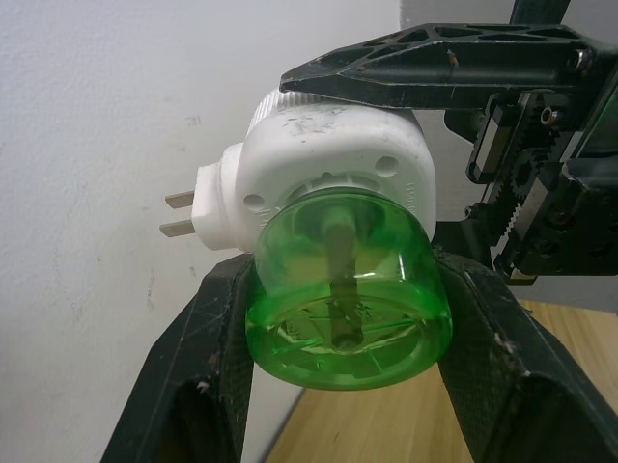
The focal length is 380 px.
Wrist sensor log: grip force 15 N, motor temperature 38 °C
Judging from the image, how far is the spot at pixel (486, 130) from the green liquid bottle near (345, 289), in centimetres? 8.1 cm
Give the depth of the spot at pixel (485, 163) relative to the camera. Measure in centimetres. 12.5 cm
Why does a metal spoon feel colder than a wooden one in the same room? Metal conducts heat away from your hand faster than wood does.
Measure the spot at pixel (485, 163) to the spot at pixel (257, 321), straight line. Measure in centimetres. 9.4 cm
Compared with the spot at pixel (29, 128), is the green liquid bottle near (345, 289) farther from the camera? nope
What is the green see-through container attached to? It is attached to the white plastic device with the plug prongs.
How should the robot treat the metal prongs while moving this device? Avoid bending or knocking them
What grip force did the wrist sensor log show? 15 N
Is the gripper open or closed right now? Partly open, around an object
